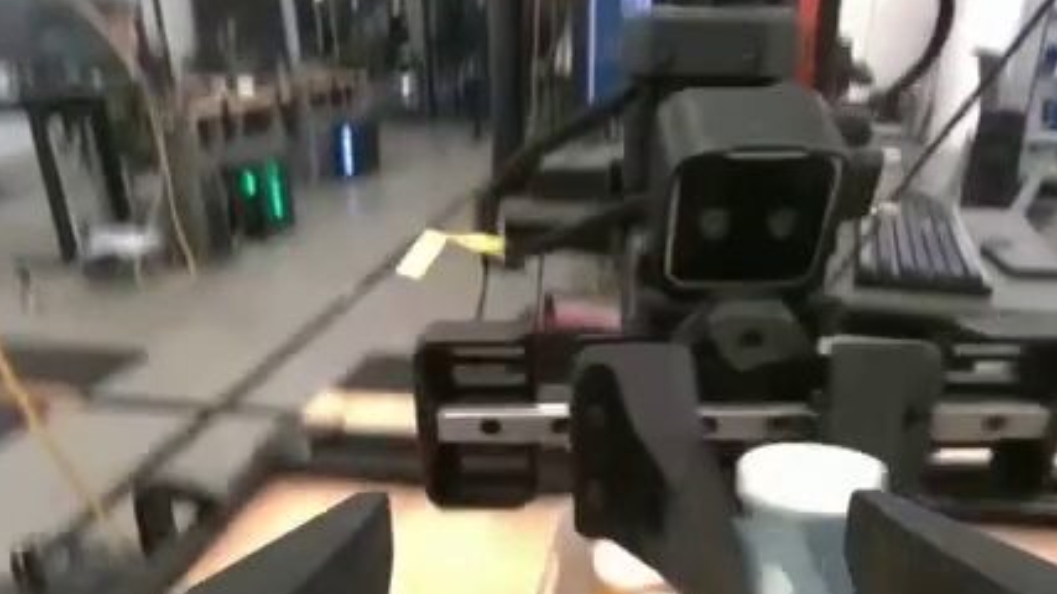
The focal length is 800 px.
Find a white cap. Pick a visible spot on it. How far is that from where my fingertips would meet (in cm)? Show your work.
Where the fingertips would meet: pixel (624, 531), depth ≈ 11.0 cm
White cap: pixel (800, 478), depth ≈ 16.3 cm
Forward = object depth - fingertip depth = 16.3 - 11.0 = 5.3 cm
Right of the fingertips ≈ 4.1 cm
Down from the fingertips ≈ -0.1 cm
Straight-line distance = √(forward² + right² + down²) = √(5.3² + 4.1² + (-0.1)²) = 6.7 cm
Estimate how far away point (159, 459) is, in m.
2.479
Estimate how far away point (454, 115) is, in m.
5.673
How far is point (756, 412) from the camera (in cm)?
22.6
